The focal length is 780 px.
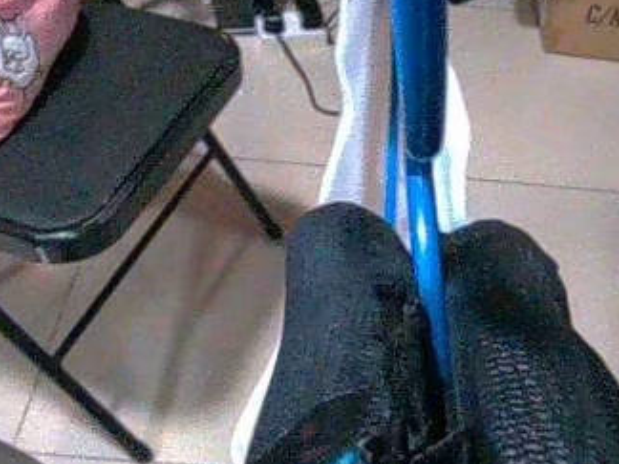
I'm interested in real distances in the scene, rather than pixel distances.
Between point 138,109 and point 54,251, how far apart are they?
19.4 cm

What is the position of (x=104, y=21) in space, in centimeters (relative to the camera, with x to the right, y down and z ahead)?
(-24.7, -25.8, 95.3)

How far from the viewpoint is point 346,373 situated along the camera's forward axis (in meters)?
0.067

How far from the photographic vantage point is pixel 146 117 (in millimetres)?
852

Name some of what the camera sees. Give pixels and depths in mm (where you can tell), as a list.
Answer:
- blue hanger bar (415,46)
- black chair (52,142): 827 mm

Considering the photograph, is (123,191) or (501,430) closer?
(501,430)

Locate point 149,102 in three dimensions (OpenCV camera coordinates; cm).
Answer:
(-17.4, -14.6, 86.9)

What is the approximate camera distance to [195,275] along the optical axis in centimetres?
114.0

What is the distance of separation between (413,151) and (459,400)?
0.105 feet

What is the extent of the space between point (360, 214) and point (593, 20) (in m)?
1.445

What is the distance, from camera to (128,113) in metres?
0.856

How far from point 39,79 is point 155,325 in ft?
1.282

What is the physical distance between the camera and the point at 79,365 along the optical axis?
3.462 feet

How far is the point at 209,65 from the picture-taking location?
90.7 centimetres

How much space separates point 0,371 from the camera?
3.496 ft

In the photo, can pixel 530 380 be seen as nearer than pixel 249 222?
Yes

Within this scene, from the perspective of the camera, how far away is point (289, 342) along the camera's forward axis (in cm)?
7.5

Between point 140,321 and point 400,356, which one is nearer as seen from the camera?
point 400,356
